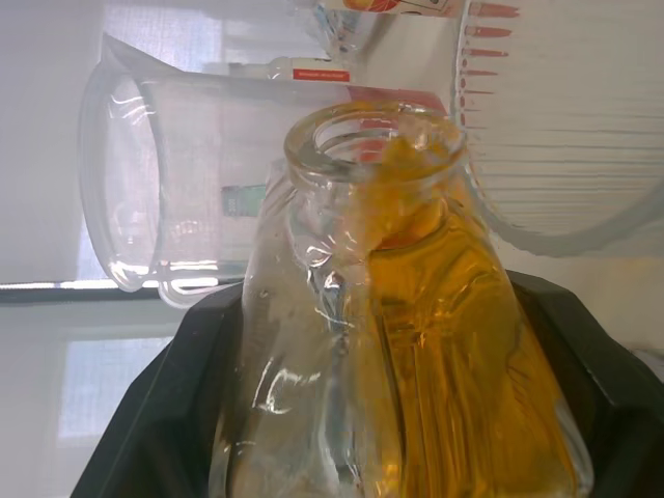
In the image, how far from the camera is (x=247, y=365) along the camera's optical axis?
0.224 ft

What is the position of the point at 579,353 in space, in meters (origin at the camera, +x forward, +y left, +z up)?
(0.064, -0.039, -0.017)

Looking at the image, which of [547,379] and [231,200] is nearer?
[547,379]

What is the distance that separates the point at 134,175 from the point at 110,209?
0.091 ft

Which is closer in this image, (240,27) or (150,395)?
(150,395)

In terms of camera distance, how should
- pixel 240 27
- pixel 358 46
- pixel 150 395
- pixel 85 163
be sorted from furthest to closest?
pixel 240 27
pixel 358 46
pixel 85 163
pixel 150 395

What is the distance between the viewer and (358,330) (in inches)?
2.68

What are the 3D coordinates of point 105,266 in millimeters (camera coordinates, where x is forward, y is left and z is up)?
(296, 162, -14)

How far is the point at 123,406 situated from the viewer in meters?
0.061

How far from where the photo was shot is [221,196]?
0.286m

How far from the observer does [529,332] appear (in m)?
0.071

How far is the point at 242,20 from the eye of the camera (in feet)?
2.613

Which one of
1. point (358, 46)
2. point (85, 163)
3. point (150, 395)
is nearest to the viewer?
point (150, 395)

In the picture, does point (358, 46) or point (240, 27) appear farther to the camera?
point (240, 27)

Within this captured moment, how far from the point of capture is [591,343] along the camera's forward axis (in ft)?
0.215

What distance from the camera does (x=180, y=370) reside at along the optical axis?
0.209 ft

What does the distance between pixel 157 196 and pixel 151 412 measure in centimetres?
24.8

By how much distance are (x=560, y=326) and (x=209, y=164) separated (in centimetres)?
25.8

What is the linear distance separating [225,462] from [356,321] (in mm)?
30

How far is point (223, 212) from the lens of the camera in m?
0.289

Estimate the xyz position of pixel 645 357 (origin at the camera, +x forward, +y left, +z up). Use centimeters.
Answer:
(14.1, -11.1, -3.9)
